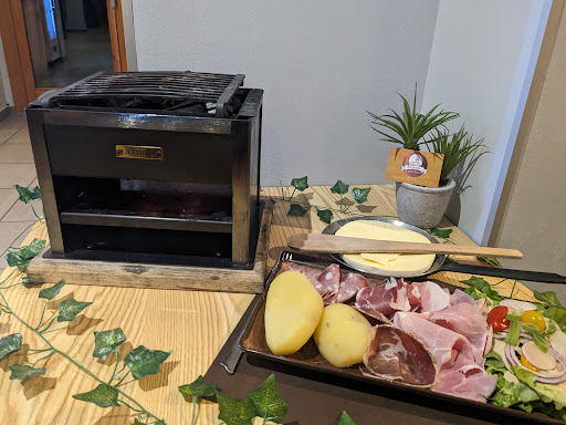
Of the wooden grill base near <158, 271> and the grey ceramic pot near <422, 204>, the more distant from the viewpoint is the grey ceramic pot.
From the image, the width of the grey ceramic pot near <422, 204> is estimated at 7.6 cm.
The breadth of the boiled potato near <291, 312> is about 5.9 cm.
